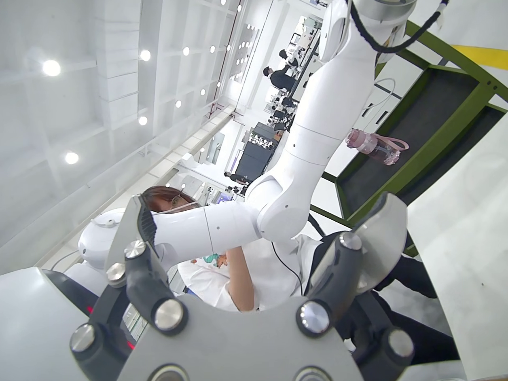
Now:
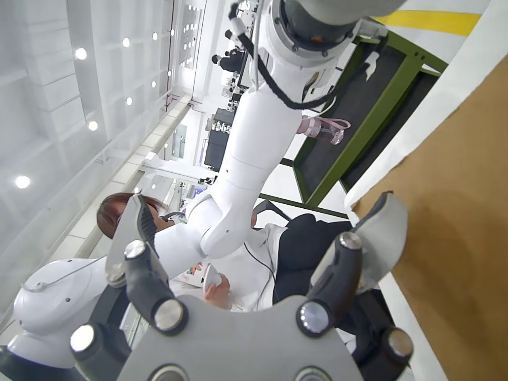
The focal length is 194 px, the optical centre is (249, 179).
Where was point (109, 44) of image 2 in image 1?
[171, 51]
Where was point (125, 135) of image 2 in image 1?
[168, 134]
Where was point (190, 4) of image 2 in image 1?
[249, 24]
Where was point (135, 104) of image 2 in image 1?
[183, 107]
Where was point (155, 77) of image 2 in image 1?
[206, 86]
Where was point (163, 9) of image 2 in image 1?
[223, 26]
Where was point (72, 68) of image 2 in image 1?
[135, 67]
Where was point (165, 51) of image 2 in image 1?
[218, 64]
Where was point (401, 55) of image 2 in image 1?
[473, 82]
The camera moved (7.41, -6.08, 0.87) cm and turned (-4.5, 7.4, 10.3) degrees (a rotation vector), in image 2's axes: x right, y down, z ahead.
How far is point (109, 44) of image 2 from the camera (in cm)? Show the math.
Match in image 1: (171, 51)
Lens distortion: too large to triangulate
Depth by eye ≈ 410.5 cm
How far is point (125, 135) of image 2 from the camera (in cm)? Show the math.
Match in image 1: (168, 134)
Lens distortion: small
Corrected for the turn = (168, 134) rotated by (4.5, -7.4, -10.3) degrees = (126, 133)
Shift in y = 133 - 135 = -2 px, too small to triangulate
Depth by eye ≈ 513.3 cm
